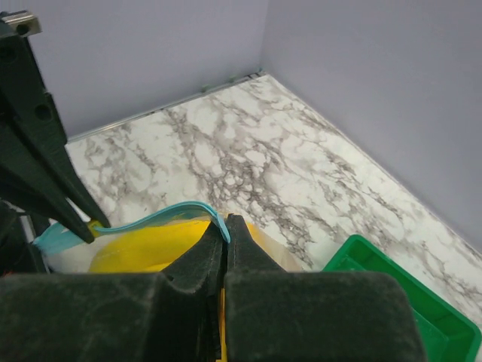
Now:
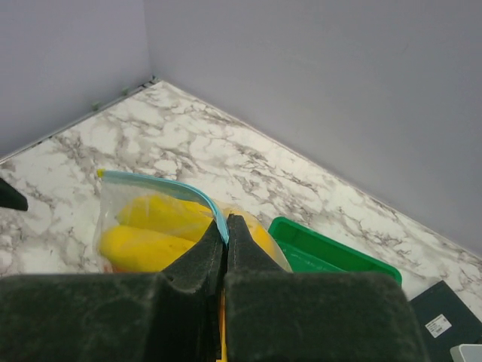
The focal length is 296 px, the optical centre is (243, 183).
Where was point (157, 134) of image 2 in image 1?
[253, 125]
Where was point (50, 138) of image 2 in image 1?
[162, 110]
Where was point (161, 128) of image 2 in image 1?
[258, 120]
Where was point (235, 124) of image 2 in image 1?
[330, 131]
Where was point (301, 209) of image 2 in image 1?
[380, 232]
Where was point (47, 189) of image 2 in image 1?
[152, 155]
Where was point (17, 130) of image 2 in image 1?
[138, 98]
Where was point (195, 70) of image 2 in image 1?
[303, 70]
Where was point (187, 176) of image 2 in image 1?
[273, 171]
